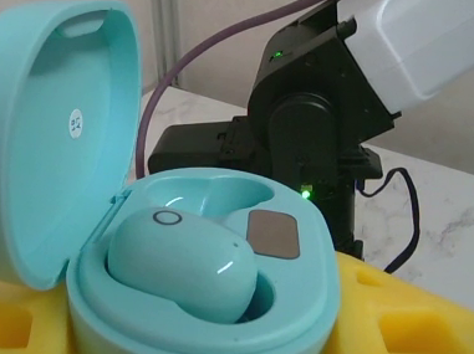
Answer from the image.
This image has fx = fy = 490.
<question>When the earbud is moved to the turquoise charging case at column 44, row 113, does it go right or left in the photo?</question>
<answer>left</answer>
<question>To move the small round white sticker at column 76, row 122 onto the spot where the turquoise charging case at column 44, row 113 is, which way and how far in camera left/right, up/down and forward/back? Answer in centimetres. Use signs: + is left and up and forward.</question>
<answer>[0.2, 0.1, -1.1]</answer>
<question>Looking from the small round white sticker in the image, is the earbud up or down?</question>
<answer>down</answer>
